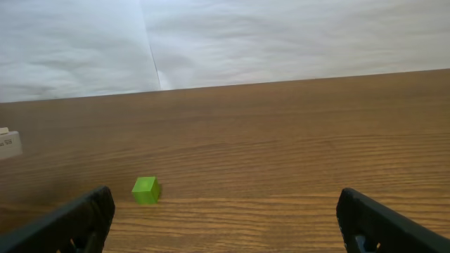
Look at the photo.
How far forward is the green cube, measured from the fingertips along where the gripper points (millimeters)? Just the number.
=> 134
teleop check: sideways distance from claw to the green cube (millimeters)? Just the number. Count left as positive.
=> 114
